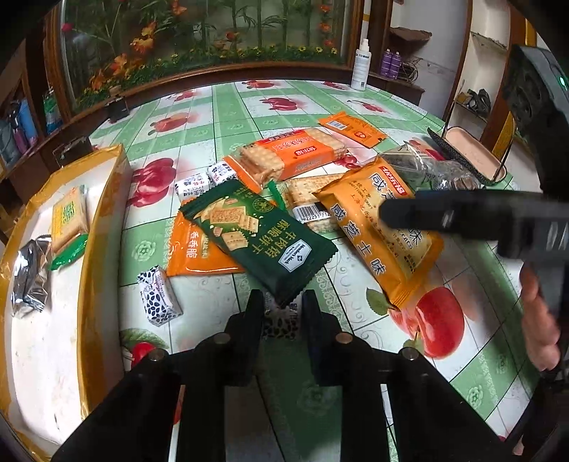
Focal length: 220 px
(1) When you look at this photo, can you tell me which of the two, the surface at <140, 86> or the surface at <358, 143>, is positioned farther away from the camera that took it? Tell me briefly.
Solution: Looks like the surface at <140, 86>.
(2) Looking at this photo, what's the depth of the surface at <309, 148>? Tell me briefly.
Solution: 0.205 m.
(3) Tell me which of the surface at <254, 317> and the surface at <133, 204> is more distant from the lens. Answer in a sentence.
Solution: The surface at <133, 204> is further.
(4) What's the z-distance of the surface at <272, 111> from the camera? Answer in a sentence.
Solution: The surface at <272, 111> sits about 0.333 m away.
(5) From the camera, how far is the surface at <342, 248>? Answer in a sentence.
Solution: I'd estimate 0.158 m.
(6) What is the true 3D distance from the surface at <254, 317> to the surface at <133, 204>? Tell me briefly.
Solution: 0.177 m or so.
